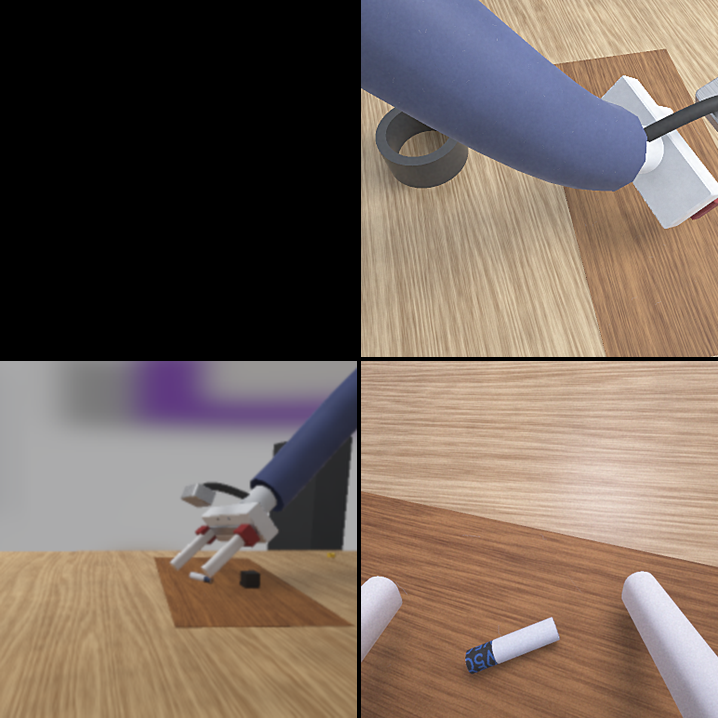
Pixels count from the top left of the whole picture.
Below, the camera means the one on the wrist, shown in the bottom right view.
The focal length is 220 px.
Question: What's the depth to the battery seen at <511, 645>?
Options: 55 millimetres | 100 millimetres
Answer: 100 millimetres

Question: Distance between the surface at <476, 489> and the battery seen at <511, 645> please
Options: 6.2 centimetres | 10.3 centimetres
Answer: 10.3 centimetres

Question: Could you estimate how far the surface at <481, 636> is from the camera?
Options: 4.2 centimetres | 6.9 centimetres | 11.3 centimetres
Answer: 11.3 centimetres

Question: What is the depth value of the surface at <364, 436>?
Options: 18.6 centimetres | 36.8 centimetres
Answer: 18.6 centimetres

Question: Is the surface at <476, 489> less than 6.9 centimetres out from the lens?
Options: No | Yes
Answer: No

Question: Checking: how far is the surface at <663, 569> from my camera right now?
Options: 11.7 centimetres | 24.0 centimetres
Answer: 11.7 centimetres

